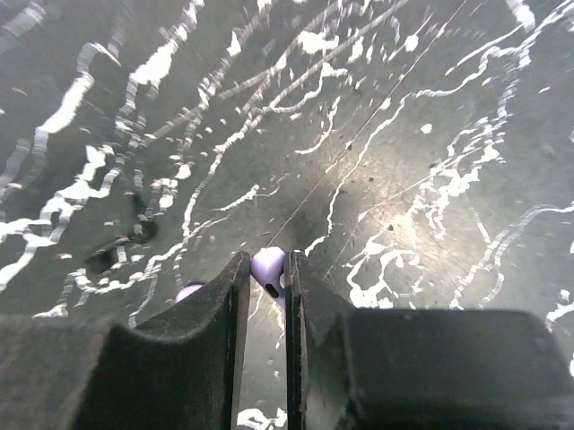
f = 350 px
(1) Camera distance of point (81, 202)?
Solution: Around 23.1 centimetres.
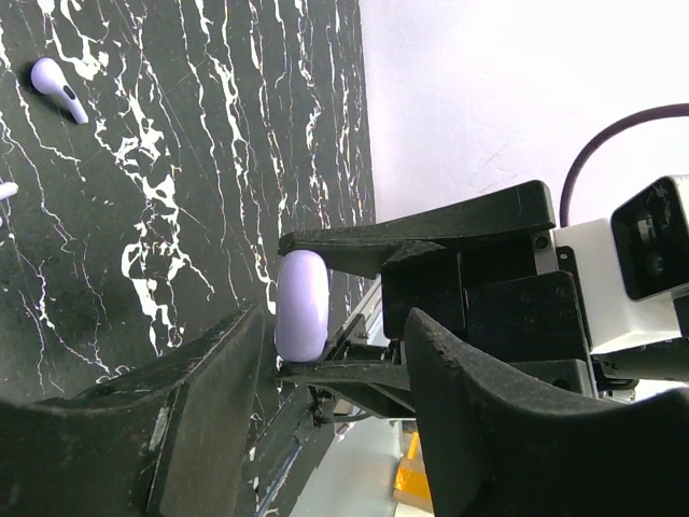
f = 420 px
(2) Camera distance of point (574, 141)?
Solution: Around 63.8 centimetres.
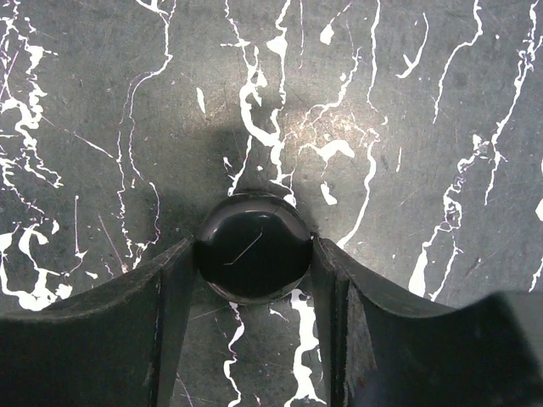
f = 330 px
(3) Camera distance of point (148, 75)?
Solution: Around 13.7 centimetres.
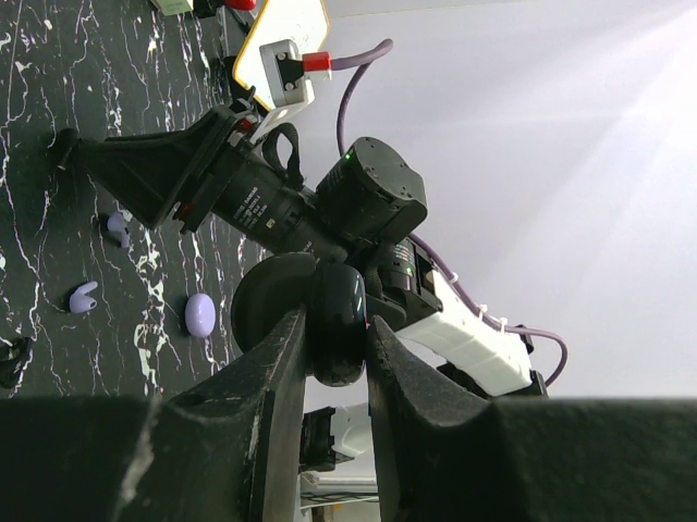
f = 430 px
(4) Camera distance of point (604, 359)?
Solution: Around 87.5 centimetres.
